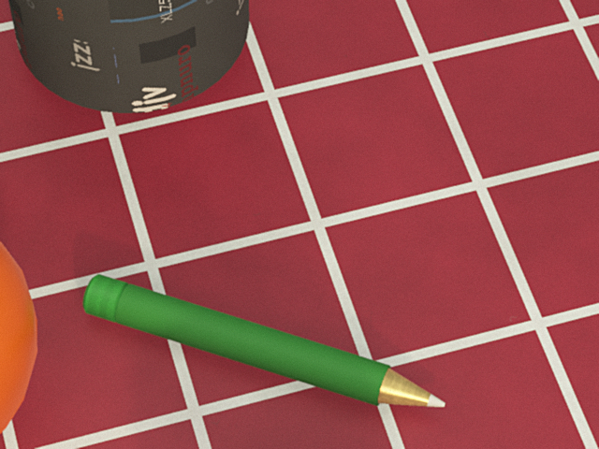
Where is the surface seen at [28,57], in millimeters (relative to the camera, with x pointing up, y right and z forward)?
(52, -84, 568)

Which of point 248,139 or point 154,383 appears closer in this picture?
point 154,383

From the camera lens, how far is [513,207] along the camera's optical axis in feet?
1.81

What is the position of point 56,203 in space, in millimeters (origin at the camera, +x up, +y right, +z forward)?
(6, -74, 554)

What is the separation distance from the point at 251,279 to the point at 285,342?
3.3 cm

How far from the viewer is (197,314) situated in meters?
0.52

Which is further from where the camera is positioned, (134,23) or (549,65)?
(549,65)

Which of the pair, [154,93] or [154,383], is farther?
[154,93]

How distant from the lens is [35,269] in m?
0.54

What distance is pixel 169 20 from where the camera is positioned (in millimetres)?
534

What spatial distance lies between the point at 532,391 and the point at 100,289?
0.414ft

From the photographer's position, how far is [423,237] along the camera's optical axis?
54.7 cm

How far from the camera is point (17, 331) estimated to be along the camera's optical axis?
1.549ft

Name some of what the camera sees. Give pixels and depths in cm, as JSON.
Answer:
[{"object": "marker", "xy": [252, 343], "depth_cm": 51.3}]

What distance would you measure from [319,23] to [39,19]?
0.10m

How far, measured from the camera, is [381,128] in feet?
1.87

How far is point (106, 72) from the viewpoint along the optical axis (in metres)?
0.55
